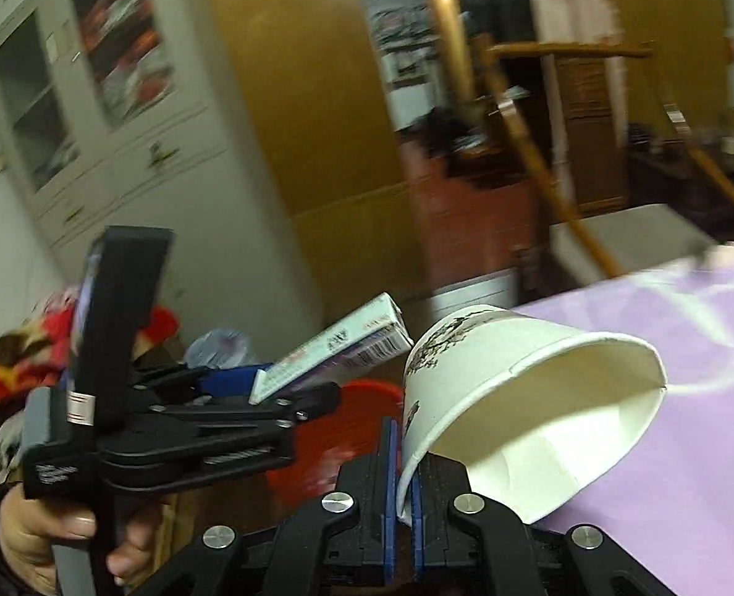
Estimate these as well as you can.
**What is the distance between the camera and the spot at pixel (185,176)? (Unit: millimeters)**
1022 mm from the camera.

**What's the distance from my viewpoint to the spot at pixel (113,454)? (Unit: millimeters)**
Around 112 mm.

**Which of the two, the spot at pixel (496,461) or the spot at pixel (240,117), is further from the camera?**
The spot at pixel (240,117) is further.

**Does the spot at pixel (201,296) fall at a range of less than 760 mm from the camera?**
Nope.

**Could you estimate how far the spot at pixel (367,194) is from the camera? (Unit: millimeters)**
It's about 1545 mm away.

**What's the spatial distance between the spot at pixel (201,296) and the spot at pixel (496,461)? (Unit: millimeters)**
About 1286 mm apart.

